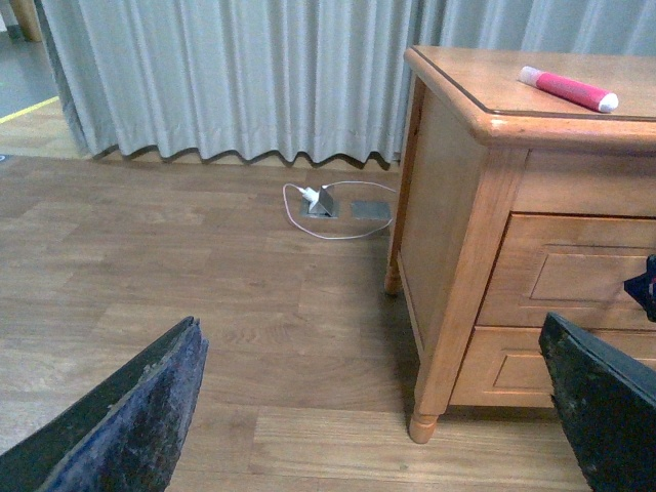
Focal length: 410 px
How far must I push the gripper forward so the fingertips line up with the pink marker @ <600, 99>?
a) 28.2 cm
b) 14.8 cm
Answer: a) 28.2 cm
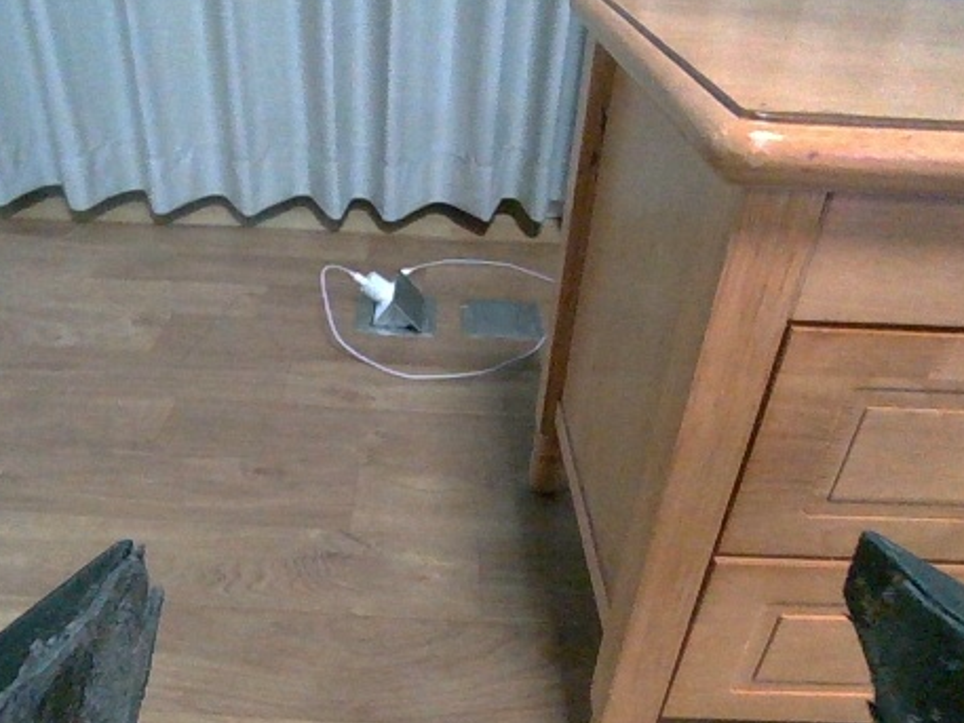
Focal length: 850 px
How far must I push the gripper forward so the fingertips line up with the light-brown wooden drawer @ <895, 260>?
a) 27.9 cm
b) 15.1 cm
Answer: a) 27.9 cm
